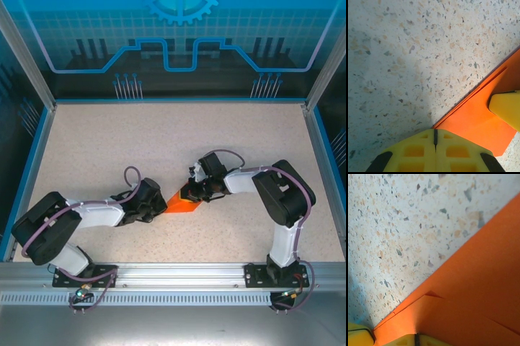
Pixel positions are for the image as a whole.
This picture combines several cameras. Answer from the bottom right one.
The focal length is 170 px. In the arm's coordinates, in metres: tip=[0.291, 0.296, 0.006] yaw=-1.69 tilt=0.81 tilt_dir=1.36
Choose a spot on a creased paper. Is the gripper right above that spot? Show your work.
Creased paper: at (489, 287)
Spot straight below the gripper: (420, 342)
Gap right in the image ~ 0.034 m
Gap up in the image ~ 0.045 m
Image right, in the arm's axes = (cos(yaw), sin(yaw)) = (cos(-1.69), sin(-1.69)) = (-0.119, -0.993)
Image up, in the arm's axes = (-sin(yaw), cos(yaw)) = (0.993, -0.119)
Move = gap right * image right + gap up * image up = 0.034 * (-0.119, -0.993) + 0.045 * (0.993, -0.119) = (0.041, -0.039) m
New position = tip + move = (0.291, 0.296) + (0.041, -0.039) = (0.332, 0.257) m
Length of the move = sqrt(0.041**2 + (-0.039)**2) = 0.057 m
Lined up (within 0.02 m)? 0.057 >= 0.02, so no
